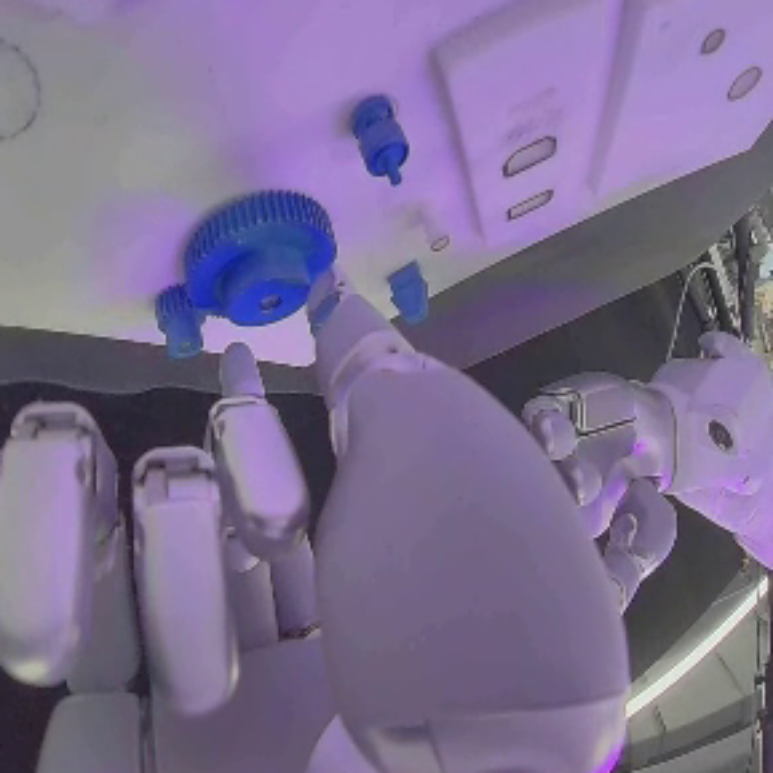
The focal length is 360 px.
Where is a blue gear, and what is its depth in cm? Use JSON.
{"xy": [258, 255], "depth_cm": 11.9}
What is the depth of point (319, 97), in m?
0.085
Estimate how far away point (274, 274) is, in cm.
12.3
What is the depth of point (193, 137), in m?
0.083
